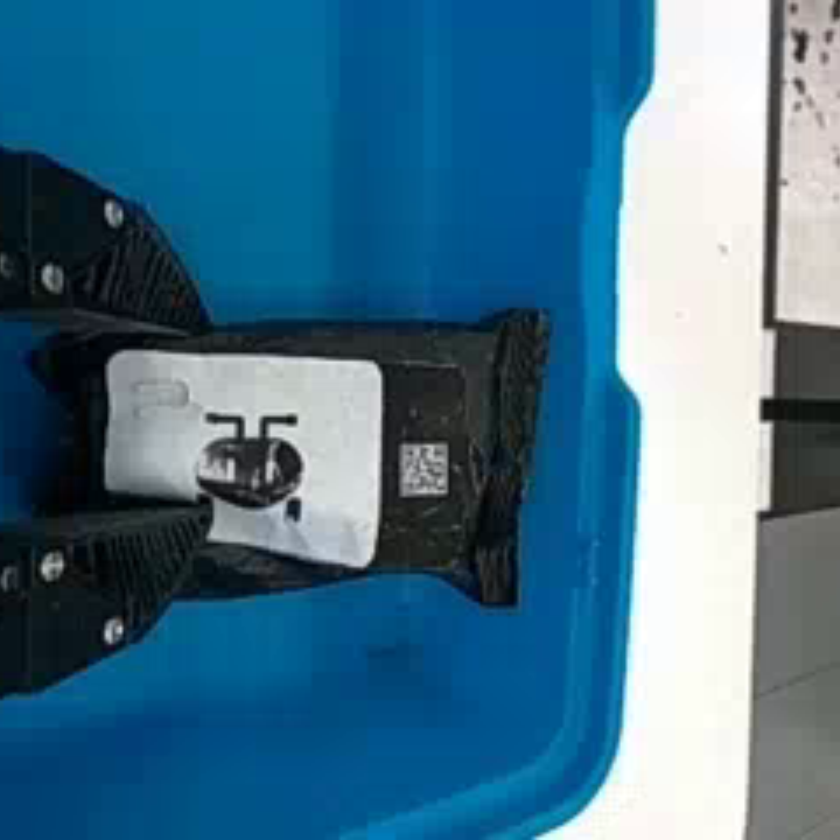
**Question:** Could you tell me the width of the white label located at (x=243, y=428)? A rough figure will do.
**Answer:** 5cm

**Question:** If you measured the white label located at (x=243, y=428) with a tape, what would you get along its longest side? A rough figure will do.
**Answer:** 6cm

